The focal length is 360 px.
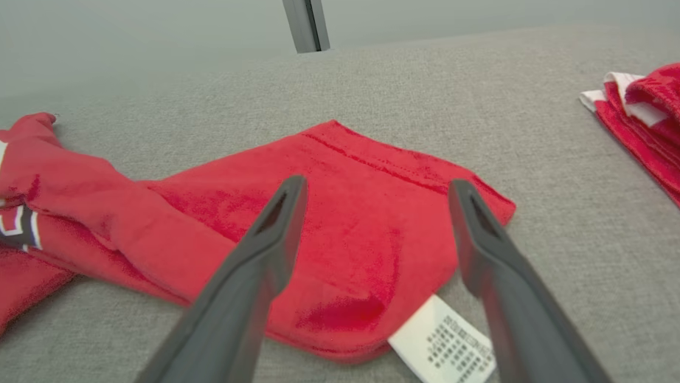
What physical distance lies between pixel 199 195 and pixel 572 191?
0.19 meters

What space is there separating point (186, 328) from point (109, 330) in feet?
0.42

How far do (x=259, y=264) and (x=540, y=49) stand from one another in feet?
1.05

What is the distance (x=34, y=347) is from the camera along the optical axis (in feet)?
0.55

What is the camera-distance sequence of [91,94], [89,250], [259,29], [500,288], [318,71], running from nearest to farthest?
1. [500,288]
2. [89,250]
3. [318,71]
4. [91,94]
5. [259,29]

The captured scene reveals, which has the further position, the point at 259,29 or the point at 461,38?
the point at 259,29

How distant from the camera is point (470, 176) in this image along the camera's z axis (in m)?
0.19

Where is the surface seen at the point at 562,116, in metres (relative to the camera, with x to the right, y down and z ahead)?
(0.142, -0.048, 0.215)

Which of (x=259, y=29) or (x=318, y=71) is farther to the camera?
(x=259, y=29)

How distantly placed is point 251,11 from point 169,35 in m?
0.16

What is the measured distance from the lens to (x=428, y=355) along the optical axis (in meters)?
0.12

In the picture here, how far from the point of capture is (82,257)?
0.17m

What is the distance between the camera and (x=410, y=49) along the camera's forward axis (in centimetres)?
34.1

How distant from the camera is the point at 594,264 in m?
0.14

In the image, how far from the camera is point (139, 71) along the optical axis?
2.372ft

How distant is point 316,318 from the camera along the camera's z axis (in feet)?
0.47

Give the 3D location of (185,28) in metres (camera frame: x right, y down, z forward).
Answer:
(-0.275, -0.291, 0.656)

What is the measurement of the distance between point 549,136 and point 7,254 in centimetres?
28.8

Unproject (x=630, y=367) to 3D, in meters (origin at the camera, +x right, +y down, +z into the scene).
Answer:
(0.102, 0.063, 0.118)

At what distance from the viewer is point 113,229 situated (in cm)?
16.4

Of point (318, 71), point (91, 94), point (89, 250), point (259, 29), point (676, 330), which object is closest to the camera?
point (676, 330)

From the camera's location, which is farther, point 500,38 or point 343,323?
point 500,38

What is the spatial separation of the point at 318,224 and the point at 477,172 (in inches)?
3.56
